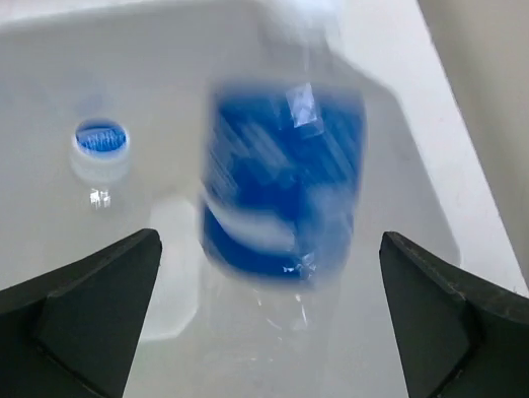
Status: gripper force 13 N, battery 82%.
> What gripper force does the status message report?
13 N
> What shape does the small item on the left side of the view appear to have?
It looks round, like a short cylinder.
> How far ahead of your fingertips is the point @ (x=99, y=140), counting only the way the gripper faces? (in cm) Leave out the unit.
19.9
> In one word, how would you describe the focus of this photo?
Blurry
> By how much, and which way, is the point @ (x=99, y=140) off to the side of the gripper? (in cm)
left by 17.2
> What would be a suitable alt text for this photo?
A gripper reaches toward a clear object with a blue label, with a small blue-and-white item to its left.
